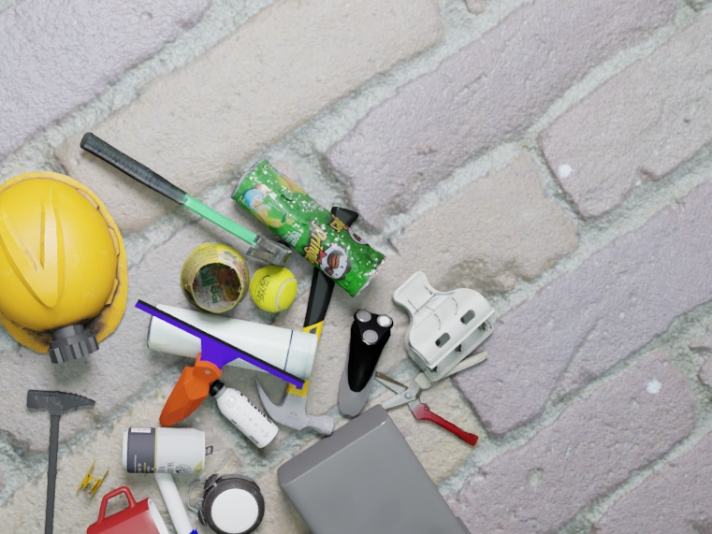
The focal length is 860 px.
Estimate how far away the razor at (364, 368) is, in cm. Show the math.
Edges: (374, 313), (348, 418)
True span across the view ≈ 15.5 cm
Apparent span = √((374 − 348)² + (418 − 313)²) = 108 px
Depth = focal length × true span / apparent span = 860 × 15.5 / 108 = 123.4 cm
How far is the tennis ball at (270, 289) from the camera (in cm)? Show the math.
Edges: (249, 288), (297, 288)
True span across the view ≈ 6.7 cm
Apparent span = 297 − 249 = 48 px
Depth = focal length × true span / apparent span = 860 × 6.7 / 48 = 120.0 cm
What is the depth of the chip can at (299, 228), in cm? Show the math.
Edges: (243, 174), (372, 277)
True span across the view ≈ 22.3 cm
Apparent span = √((372 − 243)² + (277 − 174)²) = 165 px
Depth = focal length × true span / apparent span = 860 × 22.3 / 165 = 116.2 cm
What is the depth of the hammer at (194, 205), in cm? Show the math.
Edges: (80, 142), (284, 261)
True span across the view ≈ 31.8 cm
Apparent span = √((284 − 80)² + (261 − 142)²) = 236 px
Depth = focal length × true span / apparent span = 860 × 31.8 / 236 = 115.9 cm
